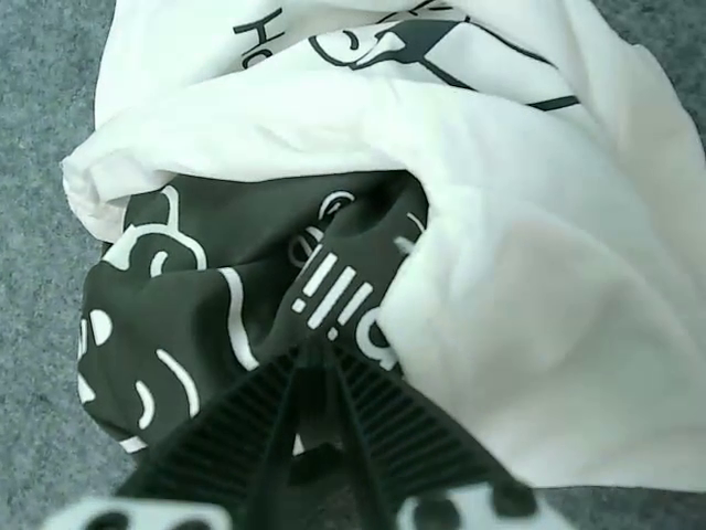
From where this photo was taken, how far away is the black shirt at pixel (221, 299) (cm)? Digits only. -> 12.4
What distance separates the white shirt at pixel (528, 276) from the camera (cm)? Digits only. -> 12.7
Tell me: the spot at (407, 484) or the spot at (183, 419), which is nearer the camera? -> spot at (407, 484)
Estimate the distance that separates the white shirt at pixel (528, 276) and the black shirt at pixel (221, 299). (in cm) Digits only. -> 7.8
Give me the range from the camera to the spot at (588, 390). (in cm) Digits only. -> 14.9
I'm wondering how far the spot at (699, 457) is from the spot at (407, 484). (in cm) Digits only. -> 12.2
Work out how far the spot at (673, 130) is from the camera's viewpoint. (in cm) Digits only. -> 18.0
